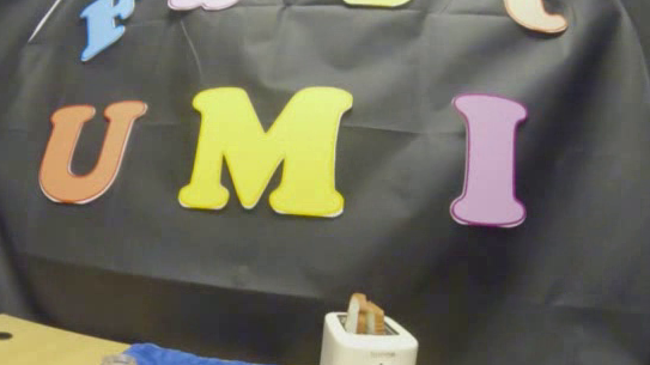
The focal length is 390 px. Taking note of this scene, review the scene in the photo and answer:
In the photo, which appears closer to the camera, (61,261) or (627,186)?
(627,186)

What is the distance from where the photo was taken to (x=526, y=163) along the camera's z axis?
2.321ft

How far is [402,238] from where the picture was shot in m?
0.724

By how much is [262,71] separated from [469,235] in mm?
615

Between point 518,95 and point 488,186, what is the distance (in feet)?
0.829

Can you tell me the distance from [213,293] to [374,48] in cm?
72.1

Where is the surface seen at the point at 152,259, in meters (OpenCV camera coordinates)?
(-0.388, 0.179, 0.787)

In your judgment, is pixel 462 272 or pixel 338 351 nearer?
pixel 338 351

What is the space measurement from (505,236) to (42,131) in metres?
1.296

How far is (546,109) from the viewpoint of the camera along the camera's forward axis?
722mm

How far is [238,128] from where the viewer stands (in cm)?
84.1

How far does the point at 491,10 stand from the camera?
33.05 inches

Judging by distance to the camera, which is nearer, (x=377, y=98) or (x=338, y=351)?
(x=338, y=351)

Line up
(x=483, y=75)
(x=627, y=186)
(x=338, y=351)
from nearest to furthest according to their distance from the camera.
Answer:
1. (x=338, y=351)
2. (x=627, y=186)
3. (x=483, y=75)

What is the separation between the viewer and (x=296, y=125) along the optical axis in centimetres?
82.2

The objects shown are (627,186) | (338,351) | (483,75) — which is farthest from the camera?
(483,75)

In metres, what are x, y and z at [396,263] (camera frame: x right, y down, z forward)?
(0.139, 0.176, 0.719)

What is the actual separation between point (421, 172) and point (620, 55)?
646 millimetres

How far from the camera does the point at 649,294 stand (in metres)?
0.546

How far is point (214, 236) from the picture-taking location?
0.783 meters

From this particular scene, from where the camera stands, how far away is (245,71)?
878 millimetres

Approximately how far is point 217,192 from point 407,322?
504mm

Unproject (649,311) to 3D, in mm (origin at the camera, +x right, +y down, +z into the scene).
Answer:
(667, 254, 535)
